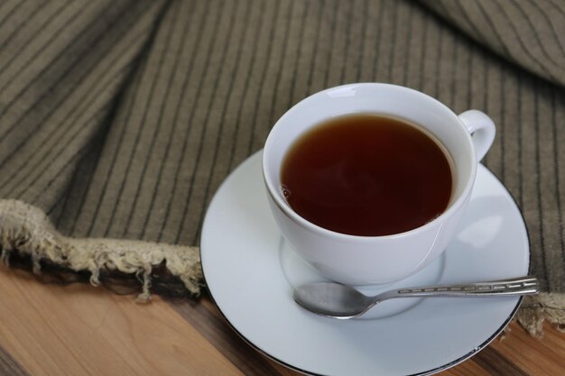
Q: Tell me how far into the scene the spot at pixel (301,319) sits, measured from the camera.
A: 426 mm.
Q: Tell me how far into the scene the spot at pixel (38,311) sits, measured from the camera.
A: 467 mm.
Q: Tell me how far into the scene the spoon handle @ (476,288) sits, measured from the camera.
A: 419 mm.
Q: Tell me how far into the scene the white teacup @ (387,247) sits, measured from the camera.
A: 395 mm.
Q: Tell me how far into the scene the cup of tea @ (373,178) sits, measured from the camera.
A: 446 mm.
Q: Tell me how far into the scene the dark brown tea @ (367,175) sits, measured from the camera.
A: 448 mm.
